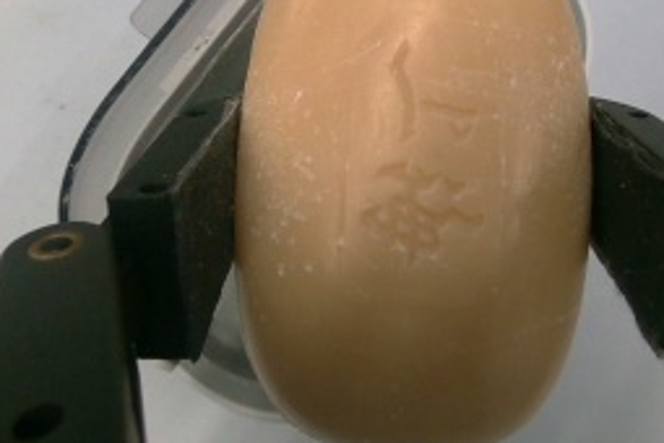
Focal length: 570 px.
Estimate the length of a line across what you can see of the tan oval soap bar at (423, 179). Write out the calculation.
Physical span: about 5.4 cm
Edges: (238, 179), (589, 179)
Span in the image = 589 - 238 = 351 px
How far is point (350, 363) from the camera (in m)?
0.08
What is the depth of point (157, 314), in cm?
7.4
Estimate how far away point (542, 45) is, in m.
0.08
